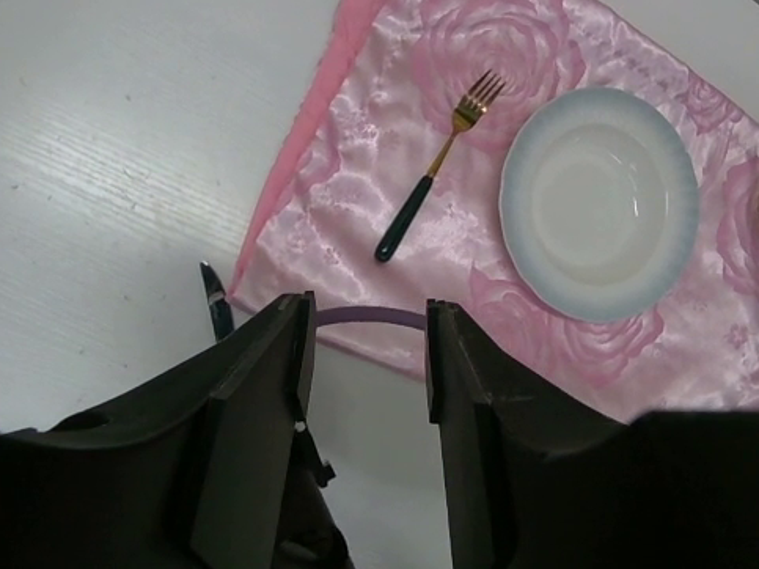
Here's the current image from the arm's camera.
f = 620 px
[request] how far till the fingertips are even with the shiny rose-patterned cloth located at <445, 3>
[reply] 41.0 cm
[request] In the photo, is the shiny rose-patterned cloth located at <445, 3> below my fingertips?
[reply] No
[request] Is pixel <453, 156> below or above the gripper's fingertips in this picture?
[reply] Above
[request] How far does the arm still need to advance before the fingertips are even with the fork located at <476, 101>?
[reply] 35.7 cm
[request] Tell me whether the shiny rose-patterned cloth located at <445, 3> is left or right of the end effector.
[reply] Right
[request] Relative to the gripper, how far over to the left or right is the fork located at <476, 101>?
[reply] 7.8 cm to the right
